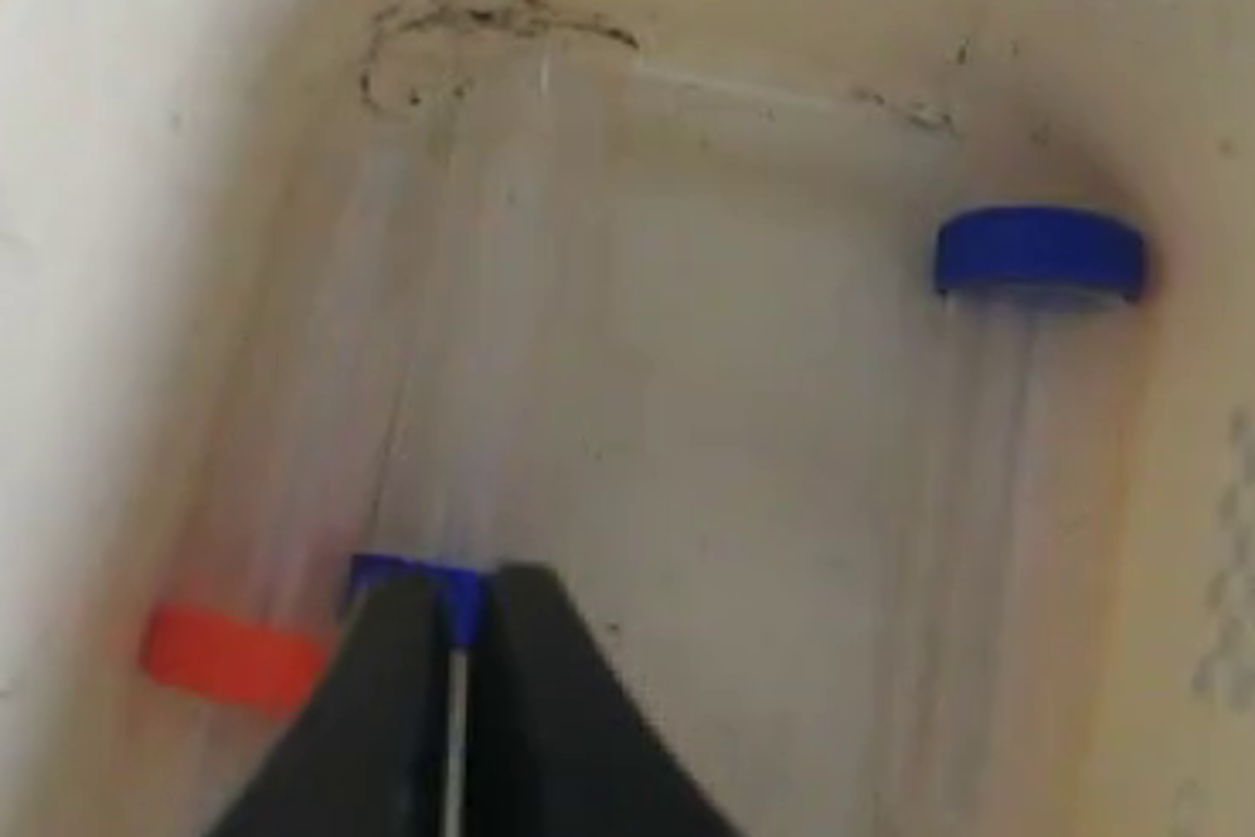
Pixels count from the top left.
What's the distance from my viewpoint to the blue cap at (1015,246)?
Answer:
30.0 centimeters
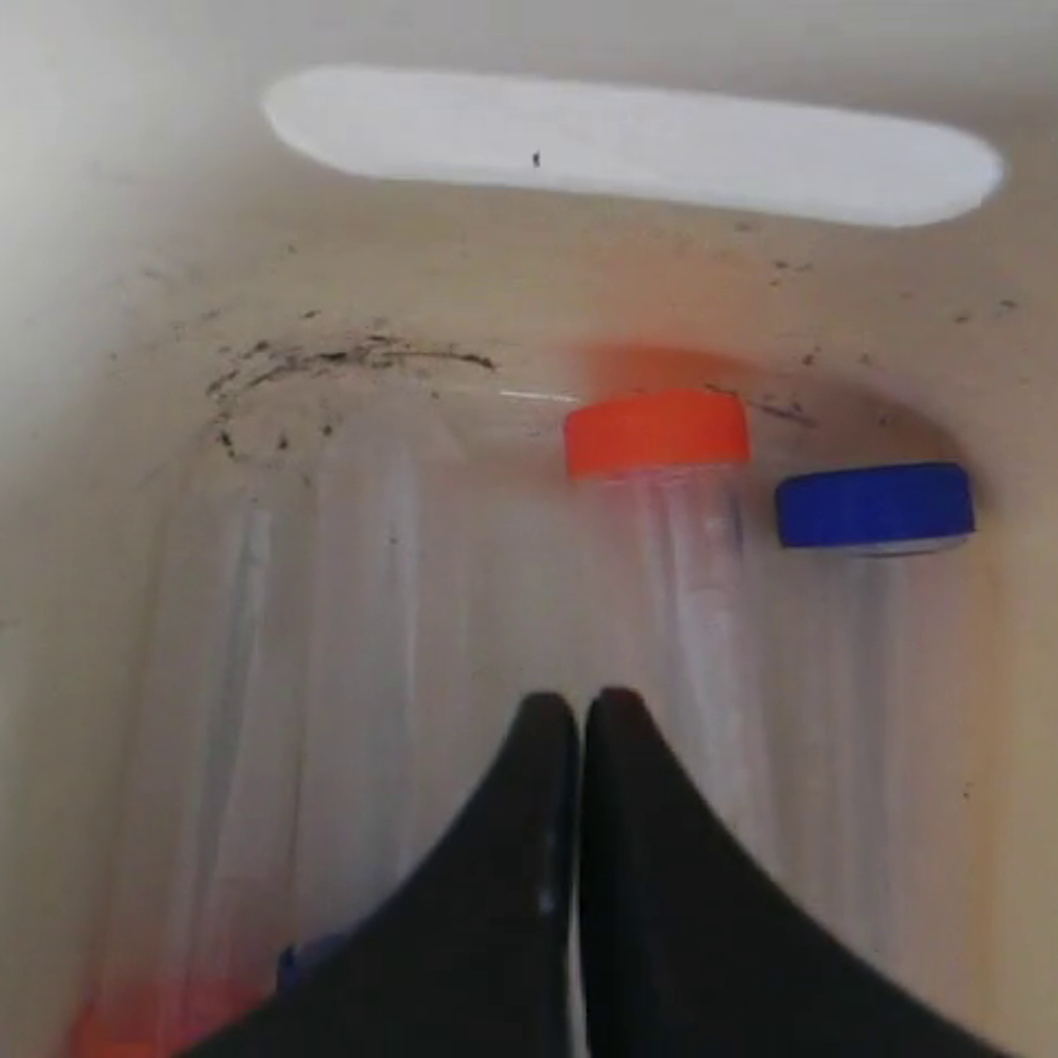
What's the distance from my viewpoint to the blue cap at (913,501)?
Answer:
19.7 centimeters
